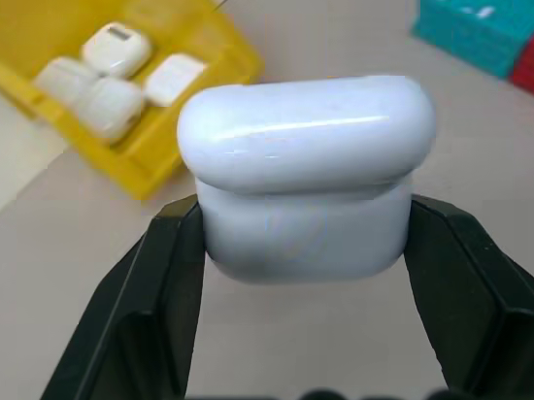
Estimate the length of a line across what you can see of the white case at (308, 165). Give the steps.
True span ≈ 4.5 cm
Edges: (303, 82), (316, 282)
Apparent span = √((316 − 303)² + (282 − 82)²) = 200 px
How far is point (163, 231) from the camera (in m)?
0.077
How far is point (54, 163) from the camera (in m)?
0.260
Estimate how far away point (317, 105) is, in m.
0.073
